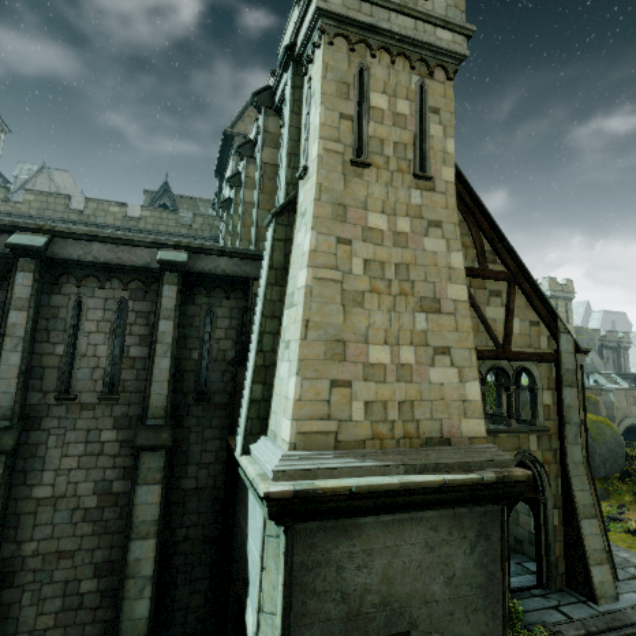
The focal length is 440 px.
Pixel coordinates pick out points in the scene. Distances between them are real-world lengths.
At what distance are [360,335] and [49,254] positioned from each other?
8086 millimetres

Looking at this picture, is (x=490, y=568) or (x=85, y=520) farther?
(x=85, y=520)

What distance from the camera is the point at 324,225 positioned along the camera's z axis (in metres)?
8.94

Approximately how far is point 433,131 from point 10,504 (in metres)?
13.0

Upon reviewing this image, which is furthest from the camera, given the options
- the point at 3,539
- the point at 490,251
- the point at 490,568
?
the point at 490,251

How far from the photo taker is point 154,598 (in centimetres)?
1051

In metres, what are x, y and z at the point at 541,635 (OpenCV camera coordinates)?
(5.16, 7.24, 10.41)

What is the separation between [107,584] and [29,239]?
8.30 m

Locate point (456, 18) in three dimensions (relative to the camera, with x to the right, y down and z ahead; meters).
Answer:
(3.53, -7.62, 10.34)

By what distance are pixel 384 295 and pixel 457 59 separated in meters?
6.53

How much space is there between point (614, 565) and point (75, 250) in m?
17.5

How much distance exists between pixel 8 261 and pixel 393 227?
9368mm

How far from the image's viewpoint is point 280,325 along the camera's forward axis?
33.2 ft

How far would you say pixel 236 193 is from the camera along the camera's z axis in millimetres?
19705

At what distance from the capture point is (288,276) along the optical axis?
33.1ft

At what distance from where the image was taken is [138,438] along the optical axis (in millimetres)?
10917

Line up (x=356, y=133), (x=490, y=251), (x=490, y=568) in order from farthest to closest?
(x=490, y=251), (x=356, y=133), (x=490, y=568)

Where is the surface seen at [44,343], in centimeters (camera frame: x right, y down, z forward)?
(-668, 56, 1117)

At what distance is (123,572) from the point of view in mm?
10389

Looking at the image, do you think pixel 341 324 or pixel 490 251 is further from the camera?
pixel 490 251

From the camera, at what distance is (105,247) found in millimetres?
11531

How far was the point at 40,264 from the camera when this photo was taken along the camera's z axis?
11.2 metres

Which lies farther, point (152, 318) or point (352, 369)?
point (152, 318)
